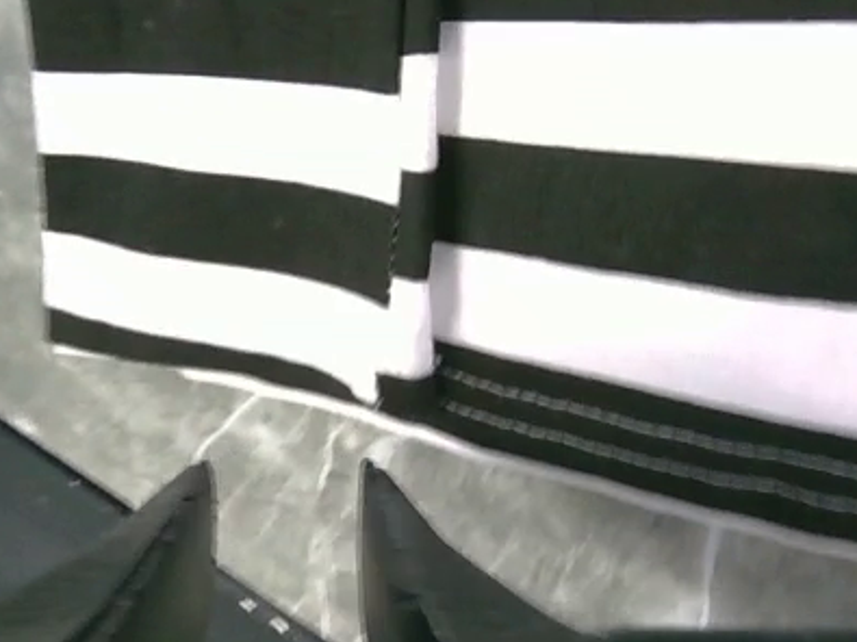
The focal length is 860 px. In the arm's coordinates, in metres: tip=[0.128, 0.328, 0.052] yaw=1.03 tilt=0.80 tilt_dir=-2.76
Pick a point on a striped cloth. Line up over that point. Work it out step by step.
Striped cloth: at (584, 170)
Spot straight below the gripper: (399, 418)
Offset right in the picture ≈ 0.031 m
Offset up in the picture ≈ 0.052 m
Picture right, in the arm's axes = (cos(yaw), sin(yaw)) = (cos(1.03), sin(1.03)) = (0.515, 0.857)
Picture up, in the arm's axes = (-sin(yaw), cos(yaw)) = (-0.857, 0.515)
Move = offset right × picture right + offset up × picture up = 0.031 × (0.515, 0.857) + 0.052 × (-0.857, 0.515) = (-0.029, 0.053) m
Goal = tip + move = (0.128, 0.328) + (-0.029, 0.053) = (0.099, 0.381) m
Distance to move = √((-0.029)² + 0.053²) = 0.060 m
Lined up before moving (within 0.02 m)? 0.060 ≥ 0.02, so no
